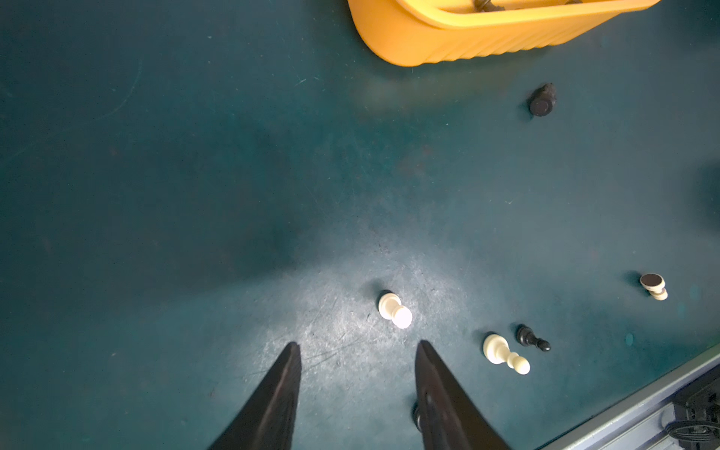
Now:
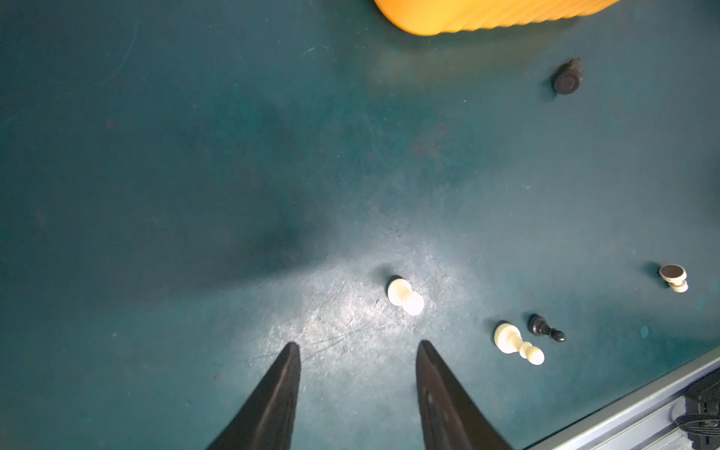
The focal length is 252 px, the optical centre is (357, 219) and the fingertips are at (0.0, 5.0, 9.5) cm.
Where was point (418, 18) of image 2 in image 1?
[401, 51]
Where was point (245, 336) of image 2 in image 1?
[241, 353]
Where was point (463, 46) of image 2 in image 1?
[444, 75]
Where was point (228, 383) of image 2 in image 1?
[224, 399]
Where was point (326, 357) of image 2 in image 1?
[319, 371]
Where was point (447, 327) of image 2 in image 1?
[437, 340]
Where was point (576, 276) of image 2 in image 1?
[560, 287]
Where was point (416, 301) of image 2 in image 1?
[403, 316]
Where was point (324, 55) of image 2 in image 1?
[315, 85]
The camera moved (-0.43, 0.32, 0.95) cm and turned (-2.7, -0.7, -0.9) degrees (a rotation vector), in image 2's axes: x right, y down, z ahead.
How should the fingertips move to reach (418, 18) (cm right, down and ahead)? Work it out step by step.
Match in image 1: (401, 51)
Lens distortion: small
With the camera's turn undone = (401, 51) rotated by (2.7, 0.7, 0.9) degrees = (409, 34)
Disparity in y = 34 - 18 = 16 px
Pixels from centre = 34 - 219 = -185 px
Depth = (focal length * move down - pixels from centre * move ahead) / disparity = (252 * 0.32 - (-185) * 0.95) / 16 = (80.64 - (-175.75)) / 16 = 256.39 / 16 = 16.0 cm
Right of the camera ~ 3.9 cm
Down from the camera ~ -11.9 cm
From the fingertips = (right, down, depth) - fingertips = (3.9, -11.9, 16.0) - (0.0, 5.0, 9.5) = (3.9, -16.9, 6.5) cm
Would closing now pinch that exact spot? no
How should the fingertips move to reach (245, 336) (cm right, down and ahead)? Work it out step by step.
Match in image 1: (241, 353)
Lens distortion: small
With the camera's turn undone = (241, 353) rotated by (2.7, 0.7, 0.9) degrees = (245, 336)
Disparity in x = 245 - 245 = 0 px, too small to triangulate
Depth ~ 15.6 cm
Right of the camera ~ -6.9 cm
Down from the camera ~ 6.8 cm
From the fingertips = (right, down, depth) - fingertips = (-6.9, 6.8, 15.6) - (0.0, 5.0, 9.5) = (-6.9, 1.8, 6.1) cm
Would closing now pinch that exact spot? no
